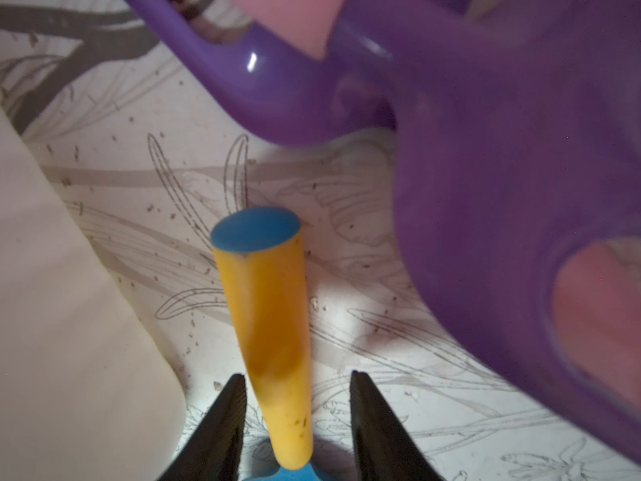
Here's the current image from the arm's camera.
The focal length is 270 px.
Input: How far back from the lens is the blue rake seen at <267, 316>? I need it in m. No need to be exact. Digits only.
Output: 0.07
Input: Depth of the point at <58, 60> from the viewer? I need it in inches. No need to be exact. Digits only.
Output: 3
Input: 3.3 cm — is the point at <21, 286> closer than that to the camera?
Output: No.
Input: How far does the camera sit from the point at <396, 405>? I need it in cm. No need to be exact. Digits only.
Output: 12
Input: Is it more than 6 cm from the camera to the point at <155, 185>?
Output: Yes.
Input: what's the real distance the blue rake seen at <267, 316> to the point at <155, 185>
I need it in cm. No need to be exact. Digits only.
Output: 6
